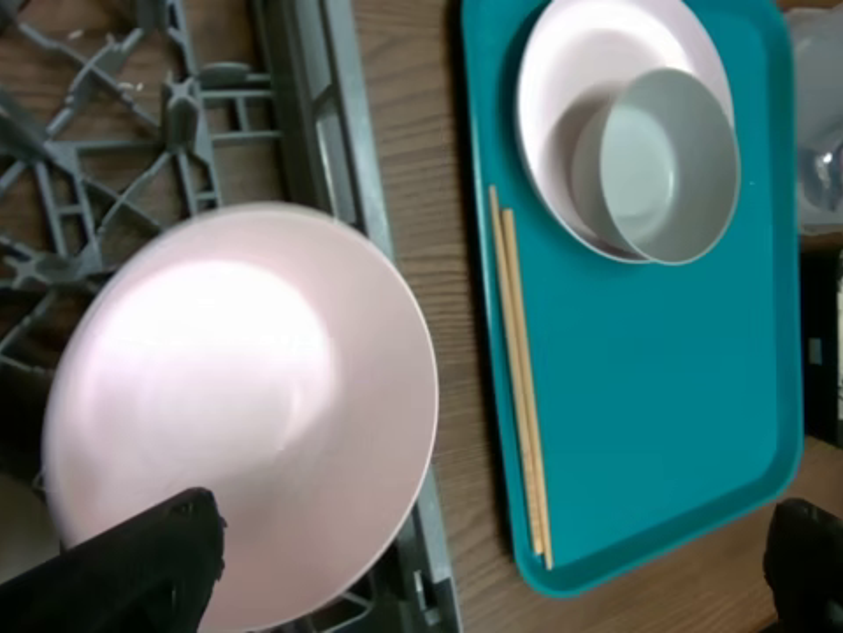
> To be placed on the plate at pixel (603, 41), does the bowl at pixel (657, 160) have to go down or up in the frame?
up
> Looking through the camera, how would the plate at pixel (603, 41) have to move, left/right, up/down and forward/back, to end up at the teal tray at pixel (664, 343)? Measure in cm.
right by 5.7cm; down by 20.2cm; forward by 5.6cm
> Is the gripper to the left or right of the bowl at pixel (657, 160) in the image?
left
